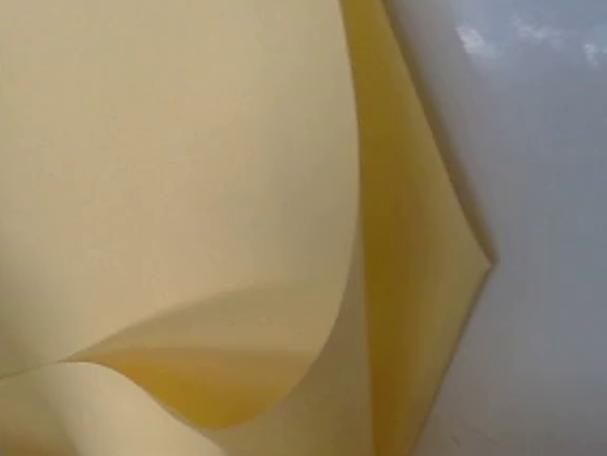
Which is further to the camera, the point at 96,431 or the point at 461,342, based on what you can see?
the point at 96,431

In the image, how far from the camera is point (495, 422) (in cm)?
6.8

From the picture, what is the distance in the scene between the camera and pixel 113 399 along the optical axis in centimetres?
10.3

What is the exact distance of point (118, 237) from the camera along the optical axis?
3.70 inches

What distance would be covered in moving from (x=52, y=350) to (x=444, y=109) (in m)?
0.072

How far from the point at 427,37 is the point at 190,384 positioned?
1.90 inches

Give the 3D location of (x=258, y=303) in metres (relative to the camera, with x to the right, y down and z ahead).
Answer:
(-0.004, 0.007, 0.081)

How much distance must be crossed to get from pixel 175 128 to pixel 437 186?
0.029 m

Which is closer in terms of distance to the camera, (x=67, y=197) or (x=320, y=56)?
(x=320, y=56)

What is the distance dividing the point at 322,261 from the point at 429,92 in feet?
0.060

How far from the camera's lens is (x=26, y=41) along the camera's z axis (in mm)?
95

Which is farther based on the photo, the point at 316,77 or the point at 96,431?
the point at 96,431

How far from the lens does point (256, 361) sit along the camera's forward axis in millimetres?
83

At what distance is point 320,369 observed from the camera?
0.253ft

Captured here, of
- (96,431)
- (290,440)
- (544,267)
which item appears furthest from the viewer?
(96,431)

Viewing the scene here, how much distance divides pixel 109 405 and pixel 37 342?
0.018 metres

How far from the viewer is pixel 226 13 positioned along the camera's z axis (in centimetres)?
7.3

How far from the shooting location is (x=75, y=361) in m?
0.108

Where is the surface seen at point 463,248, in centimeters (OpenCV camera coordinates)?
(1.2, 0.2, 6.4)

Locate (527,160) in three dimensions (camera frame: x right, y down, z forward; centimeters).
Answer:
(1.5, -0.5, 6.0)

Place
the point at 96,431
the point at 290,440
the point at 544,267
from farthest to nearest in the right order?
the point at 96,431 > the point at 290,440 > the point at 544,267

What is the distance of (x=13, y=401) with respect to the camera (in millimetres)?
124
